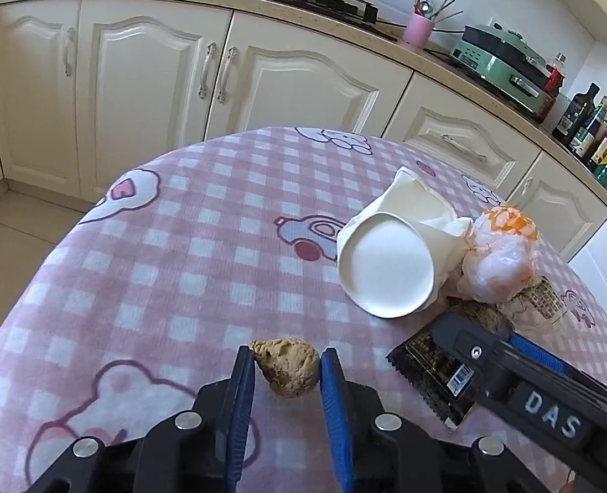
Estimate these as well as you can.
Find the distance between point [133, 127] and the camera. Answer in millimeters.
Roughly 794 mm.
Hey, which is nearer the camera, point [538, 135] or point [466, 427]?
It's point [466, 427].
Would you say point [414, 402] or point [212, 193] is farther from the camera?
I'd go with point [212, 193].
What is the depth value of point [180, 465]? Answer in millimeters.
57 mm or so.
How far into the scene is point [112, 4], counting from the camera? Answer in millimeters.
The depth is 556 mm.
